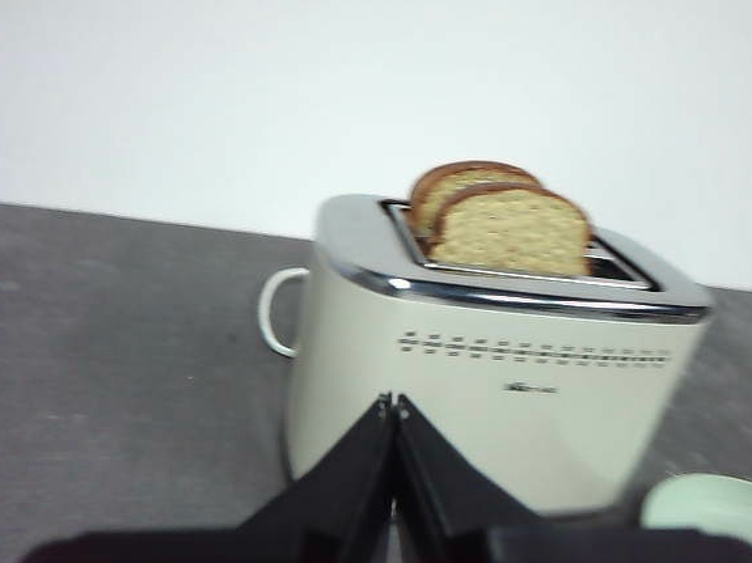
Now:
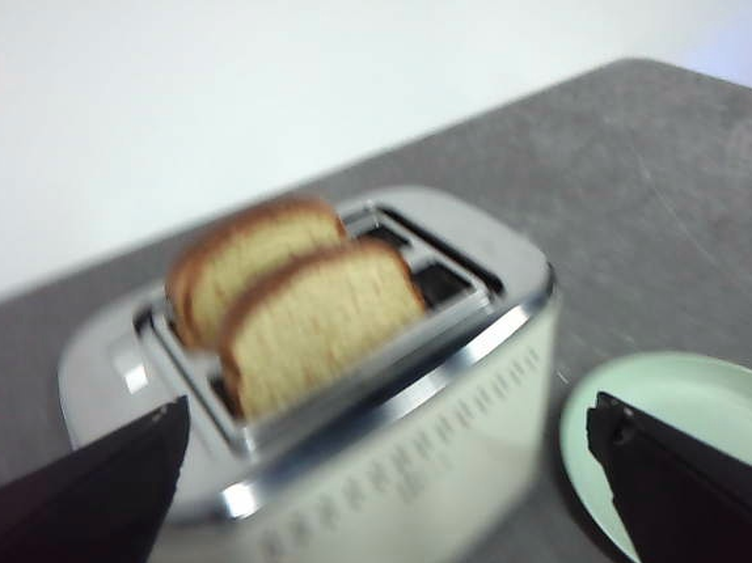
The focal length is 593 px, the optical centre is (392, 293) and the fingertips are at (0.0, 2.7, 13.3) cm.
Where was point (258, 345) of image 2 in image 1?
[462, 221]
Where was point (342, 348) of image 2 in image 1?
[514, 260]
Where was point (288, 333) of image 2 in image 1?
[485, 224]
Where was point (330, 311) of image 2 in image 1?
[521, 229]
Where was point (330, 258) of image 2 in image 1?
[538, 194]
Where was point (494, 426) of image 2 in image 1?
[604, 394]
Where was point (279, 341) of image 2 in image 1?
[476, 227]
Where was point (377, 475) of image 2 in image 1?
[502, 347]
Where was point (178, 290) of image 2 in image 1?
[419, 188]
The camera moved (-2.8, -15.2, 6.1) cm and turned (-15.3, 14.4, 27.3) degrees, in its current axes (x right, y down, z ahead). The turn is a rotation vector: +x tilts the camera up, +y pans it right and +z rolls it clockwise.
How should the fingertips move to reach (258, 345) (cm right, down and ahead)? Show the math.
In image 1: (462, 221)
Lens distortion: small
With the camera's turn undone = (462, 221) rotated by (15.3, -14.4, -27.3) degrees = (232, 64)
Shift in y = 64 - 345 = -281 px
Pixels from centre = 64 - 293 = -229 px
Depth = (focal length * move down - pixels from centre * move ahead) / shift = (593 * (-15.2) - (-229) * 6.1) / (-281) = (-9013.6 - (-1396.9)) / (-281) = -7616.7 / (-281) = 27.1 cm
Right of the camera = (x - centre x) * depth / focal length = (258 - 392) * 27.1 / 593 = -6.1 cm
Down from the camera = (y - centre y) * depth / focal length = (345 - 293) * 27.1 / 593 = 2.4 cm
From the fingertips = (right, down, depth) - fingertips = (-6.1, 2.4, 27.1) - (0.0, 2.7, 13.3) = (-6.1, -0.3, 13.8) cm
Between the fingers? no
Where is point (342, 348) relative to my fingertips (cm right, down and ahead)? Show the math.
In image 1: (514, 260)
Lens distortion: small
With the camera's turn undone = (514, 260) rotated by (15.3, -14.4, -27.3) degrees = (302, 82)
Shift in y = 82 - 348 = -266 px
Pixels from centre = 82 - 293 = -211 px
Depth = (focal length * move down - pixels from centre * move ahead) / shift = (593 * (-15.2) - (-211) * 6.1) / (-266) = (-9013.6 - (-1287.1)) / (-266) = -7726.5 / (-266) = 29.0 cm
Right of the camera = (x - centre x) * depth / focal length = (342 - 392) * 29.0 / 593 = -2.4 cm
Down from the camera = (y - centre y) * depth / focal length = (348 - 293) * 29.0 / 593 = 2.7 cm
From the fingertips = (right, down, depth) - fingertips = (-2.4, 2.7, 29.0) - (0.0, 2.7, 13.3) = (-2.4, 0.0, 15.7) cm
Between the fingers? no
